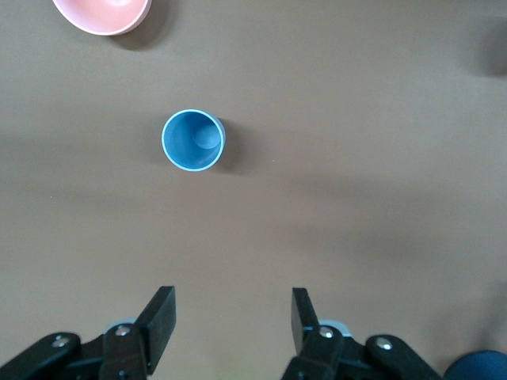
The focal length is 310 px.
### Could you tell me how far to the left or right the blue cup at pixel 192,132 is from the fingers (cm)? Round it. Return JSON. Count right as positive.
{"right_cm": -9}

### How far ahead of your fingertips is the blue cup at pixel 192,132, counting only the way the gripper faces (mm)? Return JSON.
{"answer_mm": 341}

